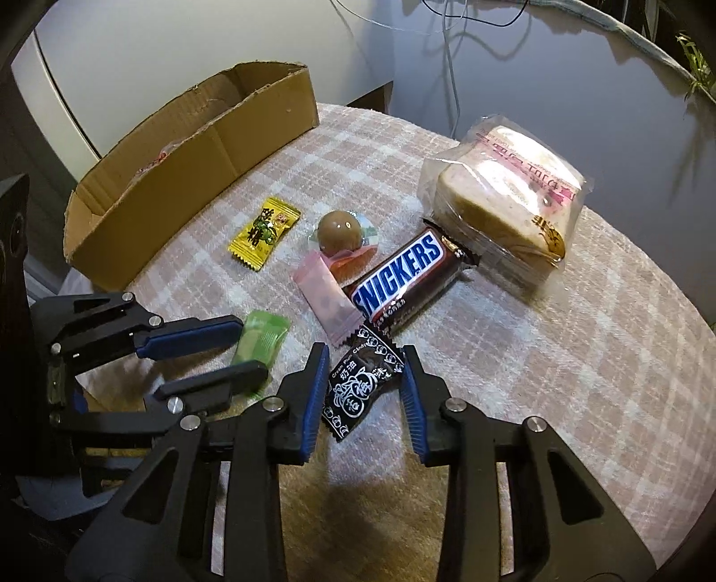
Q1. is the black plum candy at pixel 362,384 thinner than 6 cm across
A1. Yep

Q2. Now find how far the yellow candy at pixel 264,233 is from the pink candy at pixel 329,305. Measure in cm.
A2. 6.7 cm

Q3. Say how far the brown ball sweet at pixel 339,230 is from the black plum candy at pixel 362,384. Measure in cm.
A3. 8.1 cm

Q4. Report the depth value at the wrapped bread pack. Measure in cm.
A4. 12.4 cm

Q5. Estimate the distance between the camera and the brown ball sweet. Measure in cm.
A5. 14.9 cm

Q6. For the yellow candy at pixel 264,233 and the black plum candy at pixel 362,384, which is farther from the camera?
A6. The yellow candy

